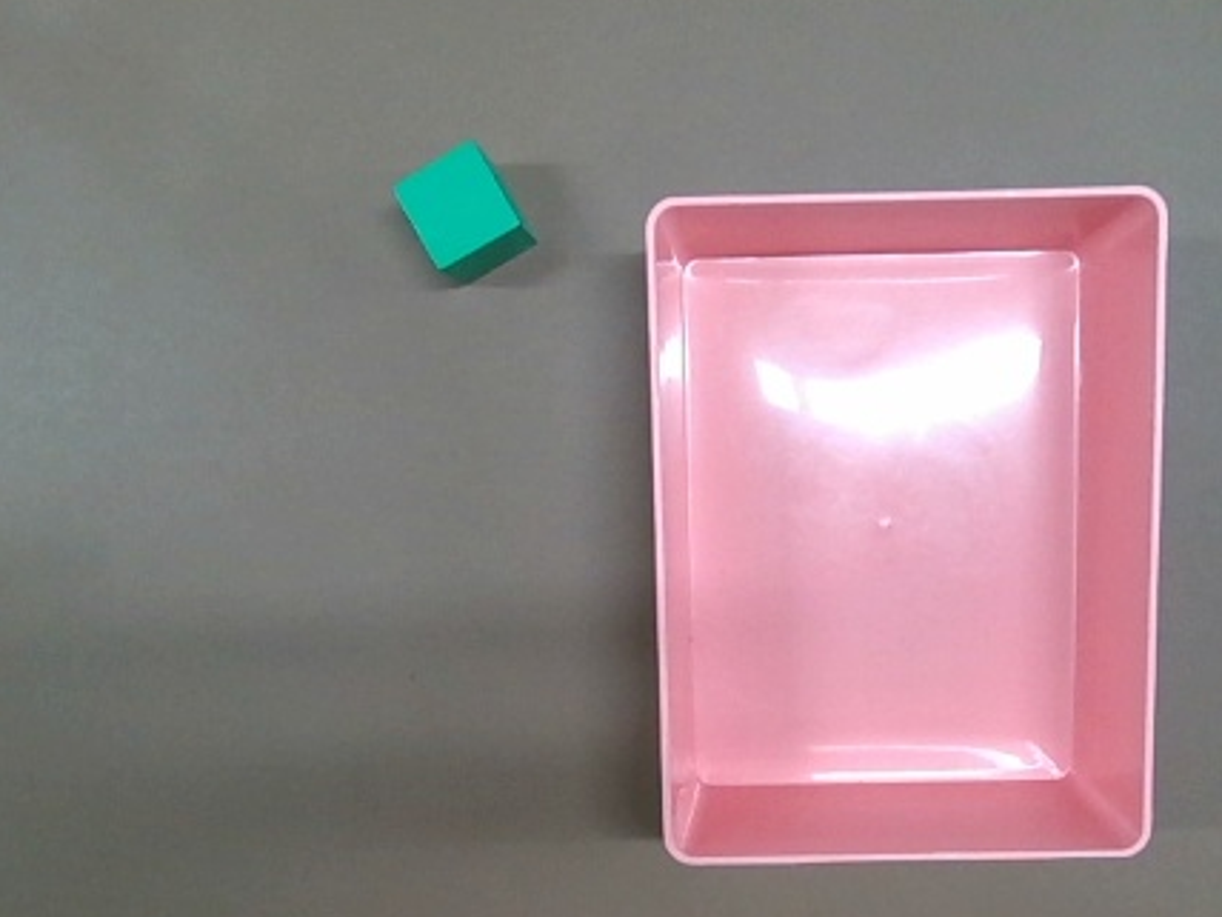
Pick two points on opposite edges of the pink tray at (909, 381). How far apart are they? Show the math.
Real size ≈ 32.4 cm
Opposite edges: (904, 196), (918, 856)
Size in the image = √((918 - 904)² + (856 - 196)²) = 660 px
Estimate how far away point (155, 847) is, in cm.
66.0
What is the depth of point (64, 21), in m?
0.598
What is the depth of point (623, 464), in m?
0.623
